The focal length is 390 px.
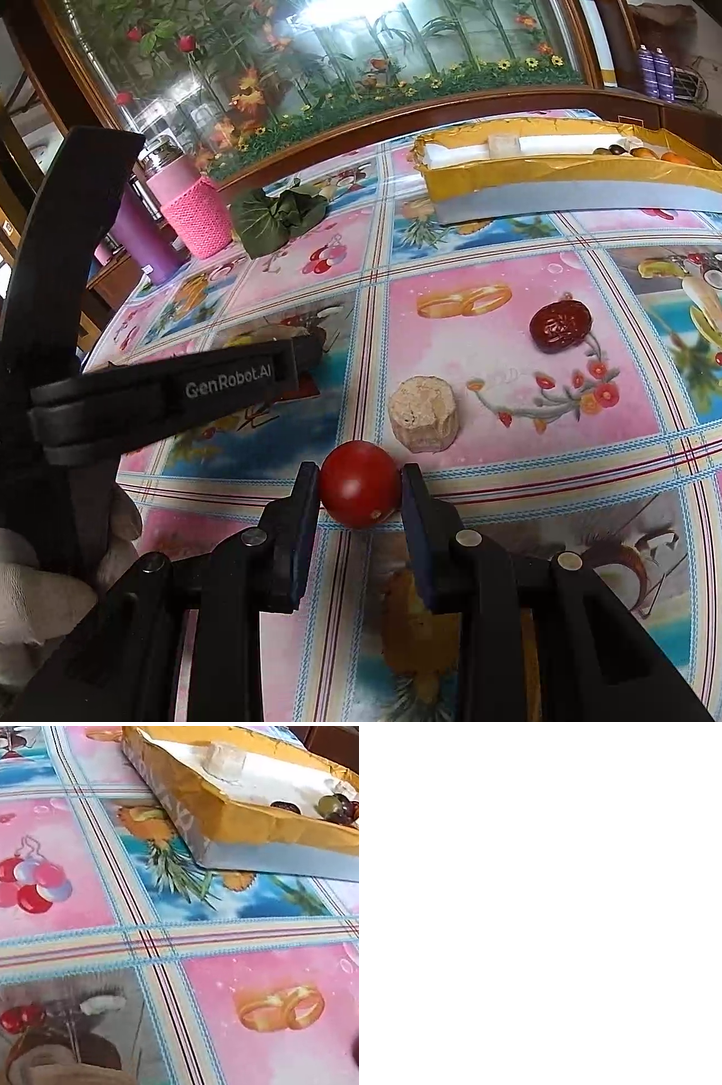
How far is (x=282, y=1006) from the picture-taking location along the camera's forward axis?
0.173m

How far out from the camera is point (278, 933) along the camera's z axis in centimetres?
20.9

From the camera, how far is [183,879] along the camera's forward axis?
0.714 feet

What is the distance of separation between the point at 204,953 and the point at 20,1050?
3.71 inches

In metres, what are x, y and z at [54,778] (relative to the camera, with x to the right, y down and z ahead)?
(-0.087, -0.099, 0.273)

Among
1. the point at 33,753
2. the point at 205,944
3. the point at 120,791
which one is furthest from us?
the point at 33,753

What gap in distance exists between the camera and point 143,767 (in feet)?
0.931

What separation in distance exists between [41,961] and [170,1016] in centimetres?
5.8

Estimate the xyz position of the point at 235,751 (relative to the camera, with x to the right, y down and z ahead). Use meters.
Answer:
(0.057, -0.142, 0.335)

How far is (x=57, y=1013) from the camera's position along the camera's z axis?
0.137 m

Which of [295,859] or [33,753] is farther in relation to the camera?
[33,753]

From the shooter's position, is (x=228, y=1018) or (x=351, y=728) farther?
(x=351, y=728)

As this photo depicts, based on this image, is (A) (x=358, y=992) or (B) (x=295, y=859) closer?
(A) (x=358, y=992)

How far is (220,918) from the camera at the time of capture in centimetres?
20.2

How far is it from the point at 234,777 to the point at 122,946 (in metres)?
0.236

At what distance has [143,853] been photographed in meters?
0.226

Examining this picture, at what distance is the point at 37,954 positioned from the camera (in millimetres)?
154

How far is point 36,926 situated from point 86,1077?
3.42 inches

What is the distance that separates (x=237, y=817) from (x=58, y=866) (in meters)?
0.097

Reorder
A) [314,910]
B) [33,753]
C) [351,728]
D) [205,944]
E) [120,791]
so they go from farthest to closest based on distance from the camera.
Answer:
[351,728]
[33,753]
[120,791]
[314,910]
[205,944]

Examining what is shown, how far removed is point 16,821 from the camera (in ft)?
0.724

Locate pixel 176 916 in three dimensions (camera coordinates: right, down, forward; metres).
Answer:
(-0.002, 0.005, 0.193)

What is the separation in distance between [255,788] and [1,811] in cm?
22.9
